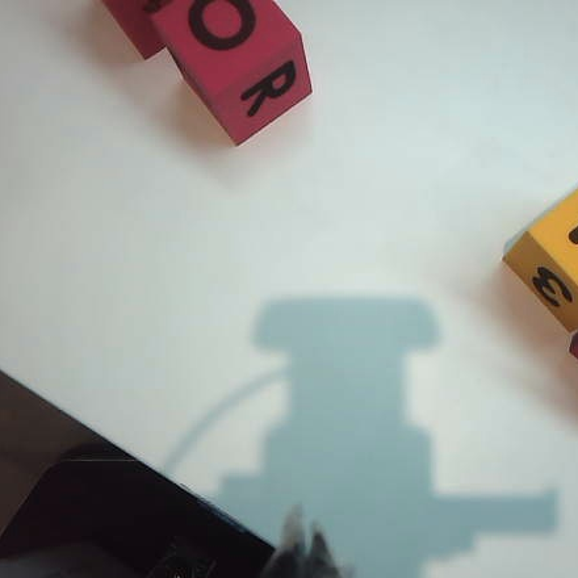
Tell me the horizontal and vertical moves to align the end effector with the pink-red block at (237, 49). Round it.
Needs 5 centimeters to the left and 4 centimeters up to point at the pink-red block at (237, 49).
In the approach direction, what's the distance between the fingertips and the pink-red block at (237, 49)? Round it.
23 centimeters or so.
